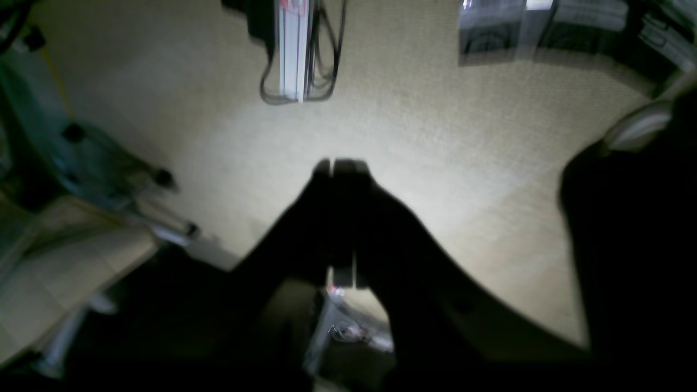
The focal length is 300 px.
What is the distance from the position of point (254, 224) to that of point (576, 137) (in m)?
1.12

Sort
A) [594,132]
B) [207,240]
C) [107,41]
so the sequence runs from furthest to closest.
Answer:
[207,240] > [107,41] > [594,132]

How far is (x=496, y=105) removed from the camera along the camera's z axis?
0.62 meters

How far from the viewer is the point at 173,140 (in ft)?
3.44

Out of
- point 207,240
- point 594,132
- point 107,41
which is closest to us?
point 594,132

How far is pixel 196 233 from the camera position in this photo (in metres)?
1.52

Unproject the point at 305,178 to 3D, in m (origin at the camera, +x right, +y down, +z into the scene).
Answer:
(-0.141, -0.059, 0.965)

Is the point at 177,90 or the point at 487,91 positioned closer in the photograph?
the point at 487,91

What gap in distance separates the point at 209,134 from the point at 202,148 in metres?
0.10

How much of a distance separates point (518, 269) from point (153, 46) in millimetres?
1244

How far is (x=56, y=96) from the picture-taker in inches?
42.30

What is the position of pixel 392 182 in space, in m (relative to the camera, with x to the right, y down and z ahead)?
(0.125, -0.040, 0.858)

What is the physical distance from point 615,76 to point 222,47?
32.42 inches

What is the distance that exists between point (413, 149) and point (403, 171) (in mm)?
78

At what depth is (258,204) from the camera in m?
1.16

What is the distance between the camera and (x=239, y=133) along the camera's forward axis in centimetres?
91.9

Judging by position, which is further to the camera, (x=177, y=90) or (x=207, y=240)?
(x=207, y=240)

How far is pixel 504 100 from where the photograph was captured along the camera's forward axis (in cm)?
60.7

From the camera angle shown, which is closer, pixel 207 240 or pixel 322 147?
pixel 322 147

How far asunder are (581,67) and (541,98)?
77mm

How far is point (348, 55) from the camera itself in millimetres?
640

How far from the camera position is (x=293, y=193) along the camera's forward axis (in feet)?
3.42

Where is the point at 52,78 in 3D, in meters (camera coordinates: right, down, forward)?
(-1.027, -0.410, 1.016)
